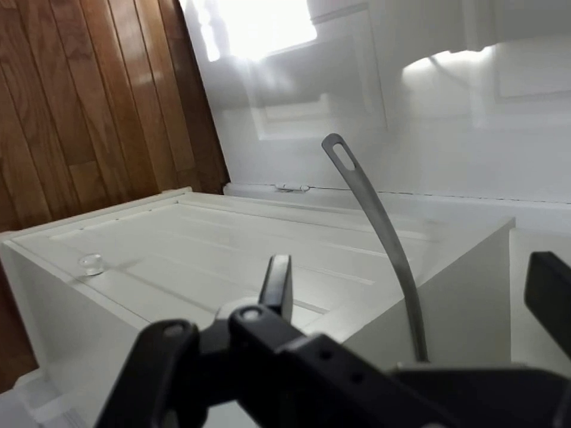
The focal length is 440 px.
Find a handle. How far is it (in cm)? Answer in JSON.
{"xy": [354, 176], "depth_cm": 33.2}
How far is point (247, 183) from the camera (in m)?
1.118
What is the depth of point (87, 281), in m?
0.529
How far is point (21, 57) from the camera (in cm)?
87.0
